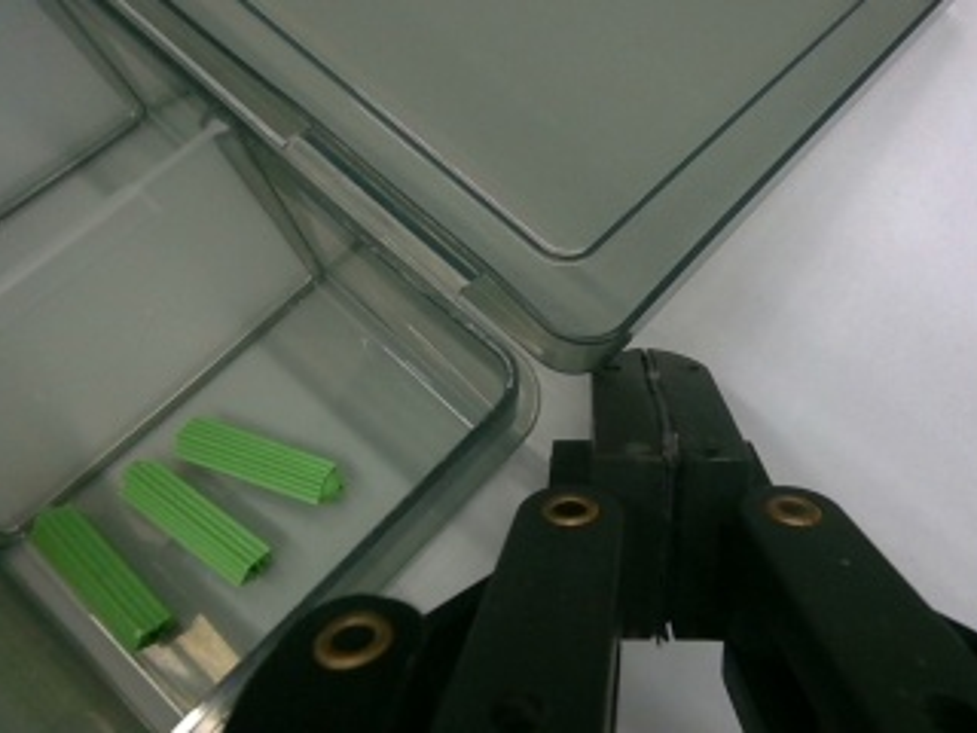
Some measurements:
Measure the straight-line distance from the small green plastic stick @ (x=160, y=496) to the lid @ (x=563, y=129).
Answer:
Best guess: 9.3 cm.
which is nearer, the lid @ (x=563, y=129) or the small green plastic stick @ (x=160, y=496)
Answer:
The small green plastic stick is the nearer one.
